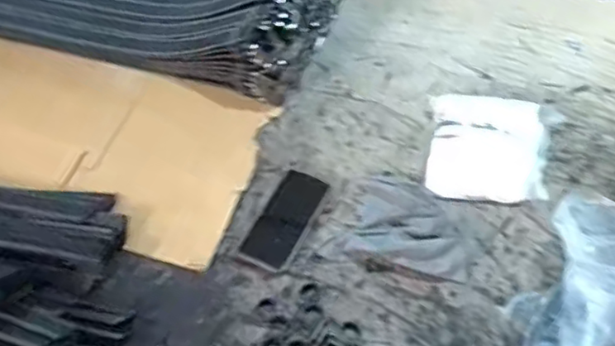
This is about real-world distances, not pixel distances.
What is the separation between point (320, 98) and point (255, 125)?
118mm

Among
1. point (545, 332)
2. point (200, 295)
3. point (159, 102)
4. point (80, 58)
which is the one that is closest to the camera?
point (545, 332)

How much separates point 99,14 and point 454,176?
0.759 meters

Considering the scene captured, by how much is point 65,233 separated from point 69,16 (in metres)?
0.532

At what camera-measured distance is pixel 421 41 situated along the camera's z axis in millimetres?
1134

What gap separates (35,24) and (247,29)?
507mm

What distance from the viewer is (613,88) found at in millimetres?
1051

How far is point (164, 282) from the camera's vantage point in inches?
33.86

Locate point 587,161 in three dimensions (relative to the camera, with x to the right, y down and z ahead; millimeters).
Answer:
(425, -17, 961)

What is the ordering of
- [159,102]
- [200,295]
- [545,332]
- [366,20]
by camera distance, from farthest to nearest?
[366,20] > [159,102] > [200,295] > [545,332]

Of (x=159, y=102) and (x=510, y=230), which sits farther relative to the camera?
(x=159, y=102)

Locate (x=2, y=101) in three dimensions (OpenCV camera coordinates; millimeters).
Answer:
(-610, -143, 1266)

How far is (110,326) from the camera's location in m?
0.809

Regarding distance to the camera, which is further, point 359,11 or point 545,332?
point 359,11

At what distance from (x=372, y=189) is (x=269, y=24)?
0.300 m

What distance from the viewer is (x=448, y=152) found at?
94.0 cm

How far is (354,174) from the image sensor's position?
3.144 ft

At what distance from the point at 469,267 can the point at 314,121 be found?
341 millimetres

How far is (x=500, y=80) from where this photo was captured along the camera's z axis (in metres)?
1.070

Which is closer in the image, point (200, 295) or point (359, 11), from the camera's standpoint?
point (200, 295)

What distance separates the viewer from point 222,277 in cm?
86.4

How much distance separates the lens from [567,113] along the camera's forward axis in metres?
1.005

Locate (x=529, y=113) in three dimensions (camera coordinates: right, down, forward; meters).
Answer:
(0.341, -0.091, 0.972)
